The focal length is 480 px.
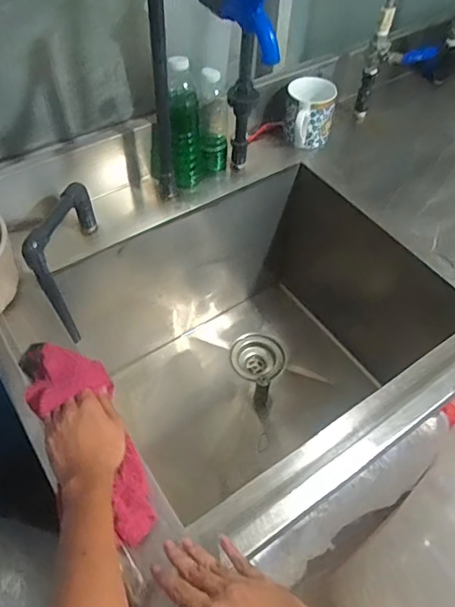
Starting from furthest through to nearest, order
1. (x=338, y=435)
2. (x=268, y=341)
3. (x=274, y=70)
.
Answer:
(x=268, y=341) > (x=274, y=70) > (x=338, y=435)

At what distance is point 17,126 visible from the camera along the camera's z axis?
82.2cm

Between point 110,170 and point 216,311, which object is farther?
point 216,311

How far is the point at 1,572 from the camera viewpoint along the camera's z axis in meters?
0.57

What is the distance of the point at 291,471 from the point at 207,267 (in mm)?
593

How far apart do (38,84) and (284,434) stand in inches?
30.76

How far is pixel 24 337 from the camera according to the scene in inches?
28.39

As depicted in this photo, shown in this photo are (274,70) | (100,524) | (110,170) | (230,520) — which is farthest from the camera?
(274,70)

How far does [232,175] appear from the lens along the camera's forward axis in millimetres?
907

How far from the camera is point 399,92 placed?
1.11m

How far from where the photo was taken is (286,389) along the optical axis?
3.331 feet

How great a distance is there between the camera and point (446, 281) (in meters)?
0.74

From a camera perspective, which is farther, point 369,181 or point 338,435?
point 369,181

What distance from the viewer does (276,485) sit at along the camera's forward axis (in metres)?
0.55

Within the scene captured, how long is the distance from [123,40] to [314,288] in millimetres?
606

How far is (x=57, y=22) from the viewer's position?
738 millimetres

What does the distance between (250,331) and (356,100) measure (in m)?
0.53

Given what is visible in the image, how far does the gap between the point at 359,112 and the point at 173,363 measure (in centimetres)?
64.9

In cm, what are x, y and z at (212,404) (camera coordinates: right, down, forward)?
(-3.0, 20.5, 98.4)

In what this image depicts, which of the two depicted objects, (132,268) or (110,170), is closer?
(110,170)

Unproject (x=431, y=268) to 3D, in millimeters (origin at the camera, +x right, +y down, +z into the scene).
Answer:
(319, -55, 759)

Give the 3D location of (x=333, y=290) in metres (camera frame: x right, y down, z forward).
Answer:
(0.223, -0.027, 1.022)

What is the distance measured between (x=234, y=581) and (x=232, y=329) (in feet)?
2.26
